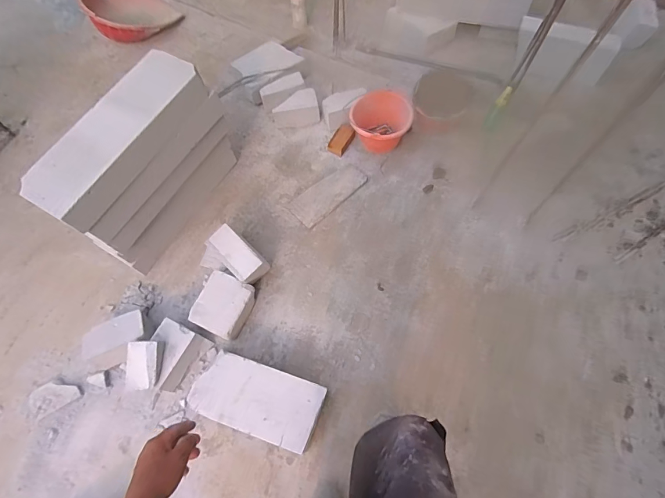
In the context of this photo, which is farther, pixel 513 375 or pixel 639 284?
pixel 639 284

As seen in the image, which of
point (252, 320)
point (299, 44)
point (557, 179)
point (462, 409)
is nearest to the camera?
point (462, 409)

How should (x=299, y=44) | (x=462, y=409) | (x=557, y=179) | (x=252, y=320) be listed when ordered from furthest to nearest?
(x=299, y=44), (x=557, y=179), (x=252, y=320), (x=462, y=409)

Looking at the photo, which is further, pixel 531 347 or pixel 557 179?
pixel 557 179

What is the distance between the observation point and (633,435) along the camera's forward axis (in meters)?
1.218

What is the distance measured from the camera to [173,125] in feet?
3.982

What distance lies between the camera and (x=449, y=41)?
2036 mm

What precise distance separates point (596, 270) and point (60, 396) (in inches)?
78.75

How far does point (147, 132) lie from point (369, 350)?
1.005m

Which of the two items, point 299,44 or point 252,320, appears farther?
point 299,44

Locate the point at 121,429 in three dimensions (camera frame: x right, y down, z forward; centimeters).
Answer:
(-70.9, 60.7, 127.8)

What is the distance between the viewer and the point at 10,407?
131.1 centimetres

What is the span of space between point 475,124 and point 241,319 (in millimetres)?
1226

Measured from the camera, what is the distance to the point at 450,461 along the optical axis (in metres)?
1.213

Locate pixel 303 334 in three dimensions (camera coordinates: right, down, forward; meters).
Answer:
(-0.104, 0.308, 1.368)

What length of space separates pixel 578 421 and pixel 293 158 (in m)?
1.451

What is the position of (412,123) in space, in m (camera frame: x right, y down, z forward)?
(0.344, -0.540, 1.648)

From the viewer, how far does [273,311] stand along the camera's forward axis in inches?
55.34

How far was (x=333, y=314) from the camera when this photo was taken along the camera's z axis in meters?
1.400

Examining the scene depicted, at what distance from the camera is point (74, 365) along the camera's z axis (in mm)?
1357

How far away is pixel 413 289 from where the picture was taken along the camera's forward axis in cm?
142.1

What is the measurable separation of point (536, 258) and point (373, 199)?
669 mm

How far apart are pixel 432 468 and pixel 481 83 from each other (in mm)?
1736
